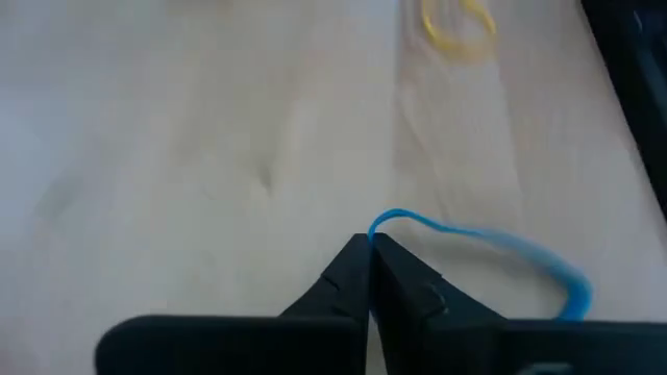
Question: what is distance of the spot at pixel (602, 319) to the camera
Use a full sentence.
Answer: The z-distance from the camera to the spot at pixel (602, 319) is 11.1 centimetres.

Question: what is distance of the spot at pixel (190, 77) to the camera
Use a full sentence.
Answer: The z-distance from the camera to the spot at pixel (190, 77) is 17.4 centimetres.

Question: what is distance of the spot at pixel (418, 66) to the camera
Use a full sentence.
Answer: The z-distance from the camera to the spot at pixel (418, 66) is 17.0 centimetres.

Question: what is distance of the spot at pixel (472, 239) to the camera
Use a full sentence.
Answer: The z-distance from the camera to the spot at pixel (472, 239) is 12.6 centimetres.

Question: what is distance of the spot at pixel (243, 209) to the camera
Use a full sentence.
Answer: The z-distance from the camera to the spot at pixel (243, 209) is 13.6 centimetres.

Question: what is distance of the spot at pixel (156, 92) to the camera
Use a full sentence.
Answer: The z-distance from the camera to the spot at pixel (156, 92) is 17.1 centimetres.

